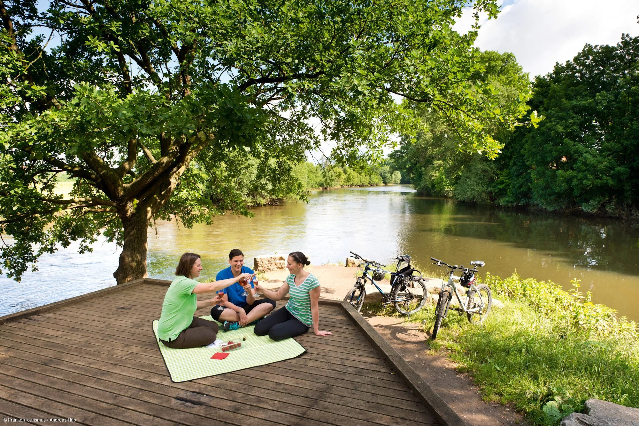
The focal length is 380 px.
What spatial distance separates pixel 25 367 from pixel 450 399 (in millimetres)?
4746

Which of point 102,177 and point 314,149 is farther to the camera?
point 314,149

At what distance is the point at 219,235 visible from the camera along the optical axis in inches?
927

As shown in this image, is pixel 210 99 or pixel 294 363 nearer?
pixel 294 363

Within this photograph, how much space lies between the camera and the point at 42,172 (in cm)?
860

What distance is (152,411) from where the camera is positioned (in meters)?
2.93

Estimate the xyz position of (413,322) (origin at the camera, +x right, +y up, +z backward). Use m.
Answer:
(1.96, -2.27, -7.96)

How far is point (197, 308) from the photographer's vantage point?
4.75 m

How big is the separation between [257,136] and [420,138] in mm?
38648

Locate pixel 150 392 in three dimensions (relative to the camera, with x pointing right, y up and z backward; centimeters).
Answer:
(-141, -150, -321)

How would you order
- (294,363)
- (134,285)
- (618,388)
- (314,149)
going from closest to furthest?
(294,363) → (618,388) → (134,285) → (314,149)

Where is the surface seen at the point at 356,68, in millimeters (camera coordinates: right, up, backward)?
(643, 2493, -6625)

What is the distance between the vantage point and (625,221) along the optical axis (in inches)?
1020

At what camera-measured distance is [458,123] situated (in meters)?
8.11

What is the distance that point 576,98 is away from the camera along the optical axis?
26906 millimetres

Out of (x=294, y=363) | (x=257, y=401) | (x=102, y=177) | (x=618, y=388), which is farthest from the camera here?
(x=102, y=177)

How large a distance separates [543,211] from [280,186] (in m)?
31.5

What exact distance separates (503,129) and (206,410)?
7.96 m

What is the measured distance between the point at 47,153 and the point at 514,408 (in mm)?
8447

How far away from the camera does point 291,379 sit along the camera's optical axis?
11.4ft

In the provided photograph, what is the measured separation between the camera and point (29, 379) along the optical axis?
3371 mm

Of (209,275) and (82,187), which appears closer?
(82,187)

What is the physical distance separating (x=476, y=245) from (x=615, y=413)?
56.3 feet
